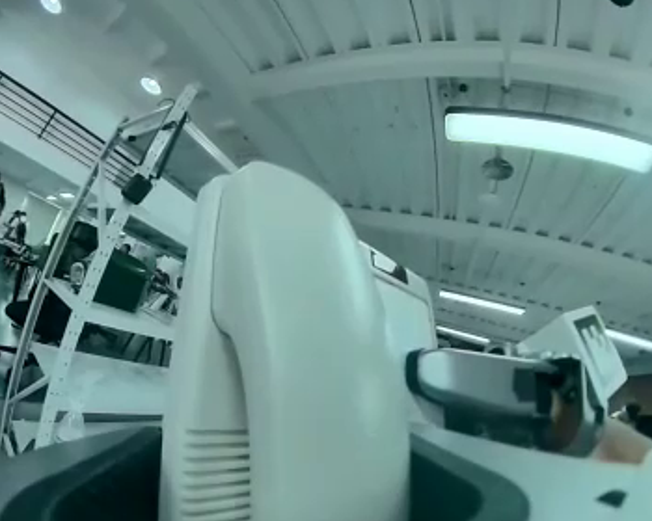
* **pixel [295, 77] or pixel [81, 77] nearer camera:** pixel [295, 77]
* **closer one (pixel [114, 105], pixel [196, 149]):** pixel [196, 149]
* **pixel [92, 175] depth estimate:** 1.1 m
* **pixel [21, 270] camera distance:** 1.2 m
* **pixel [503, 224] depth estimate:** 2.8 m
